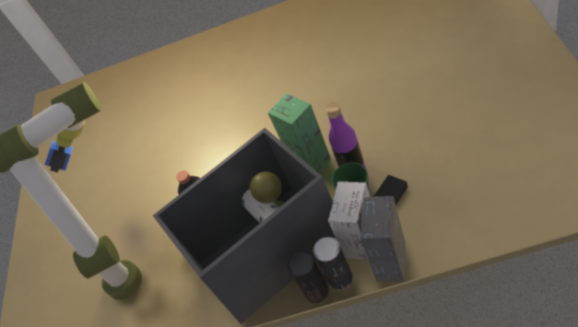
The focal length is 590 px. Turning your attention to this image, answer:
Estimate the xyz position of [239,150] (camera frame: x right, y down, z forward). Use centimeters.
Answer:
(-10.5, -2.7, 123.8)

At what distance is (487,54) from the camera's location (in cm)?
150.1

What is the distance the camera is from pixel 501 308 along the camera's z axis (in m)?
1.783

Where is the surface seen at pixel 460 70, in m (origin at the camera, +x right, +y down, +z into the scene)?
(0.431, -0.234, 1.495)

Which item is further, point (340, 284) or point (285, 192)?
point (285, 192)

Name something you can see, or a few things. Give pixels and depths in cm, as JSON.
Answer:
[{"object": "can", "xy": [308, 276], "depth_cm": 112.8}, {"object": "ball", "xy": [265, 187], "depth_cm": 120.0}, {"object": "box", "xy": [348, 217], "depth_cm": 114.0}]

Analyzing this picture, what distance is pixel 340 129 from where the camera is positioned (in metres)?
1.251

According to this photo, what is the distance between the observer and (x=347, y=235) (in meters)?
1.178

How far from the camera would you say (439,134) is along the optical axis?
1392 mm

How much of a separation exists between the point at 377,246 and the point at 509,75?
628 mm

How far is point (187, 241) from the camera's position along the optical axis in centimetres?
128.9

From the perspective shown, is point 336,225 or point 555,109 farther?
point 555,109

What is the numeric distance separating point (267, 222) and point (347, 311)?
91.8cm

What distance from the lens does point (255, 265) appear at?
115.6 centimetres

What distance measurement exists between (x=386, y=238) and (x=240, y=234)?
42.9 cm

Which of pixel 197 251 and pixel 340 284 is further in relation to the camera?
pixel 197 251

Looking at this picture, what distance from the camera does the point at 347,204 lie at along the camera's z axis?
115.8 cm

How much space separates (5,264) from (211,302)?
1.584 metres
